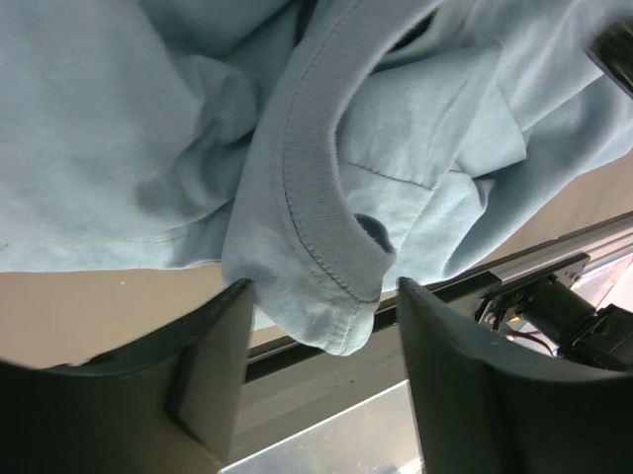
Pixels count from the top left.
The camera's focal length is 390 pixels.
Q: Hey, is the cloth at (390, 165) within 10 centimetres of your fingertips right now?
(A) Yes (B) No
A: A
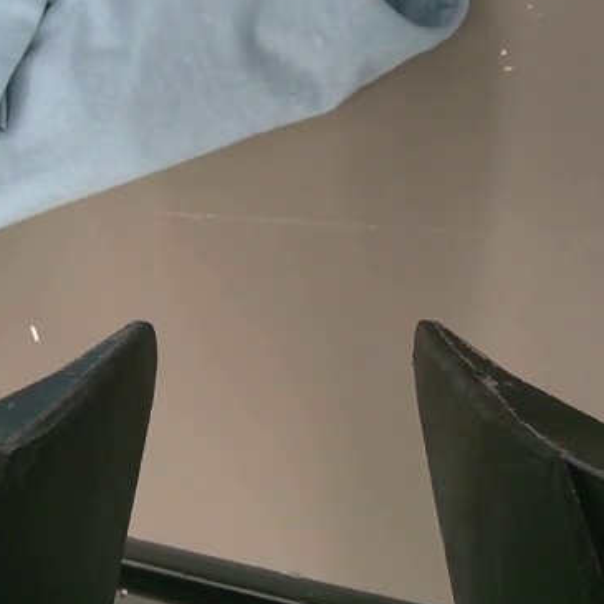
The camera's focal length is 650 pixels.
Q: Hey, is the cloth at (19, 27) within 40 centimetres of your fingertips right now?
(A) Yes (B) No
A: A
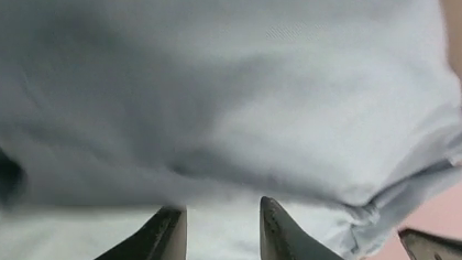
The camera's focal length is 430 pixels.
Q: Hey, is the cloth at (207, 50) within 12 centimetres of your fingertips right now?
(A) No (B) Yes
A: B
